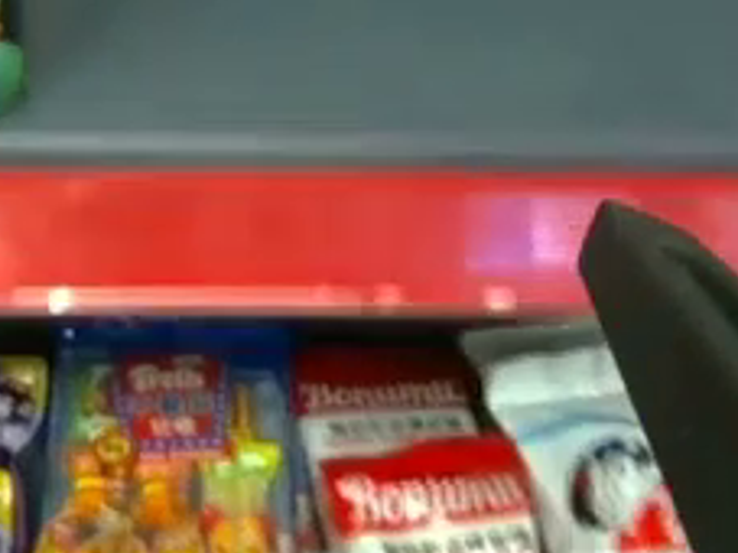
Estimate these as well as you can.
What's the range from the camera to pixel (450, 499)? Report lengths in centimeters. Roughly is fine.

68 cm

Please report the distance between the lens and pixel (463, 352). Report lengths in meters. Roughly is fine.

0.79 m

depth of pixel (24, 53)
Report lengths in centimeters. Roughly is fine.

32 cm

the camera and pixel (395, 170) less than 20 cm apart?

No

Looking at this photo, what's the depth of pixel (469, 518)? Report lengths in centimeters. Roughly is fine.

67 cm

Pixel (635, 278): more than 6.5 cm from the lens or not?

Yes

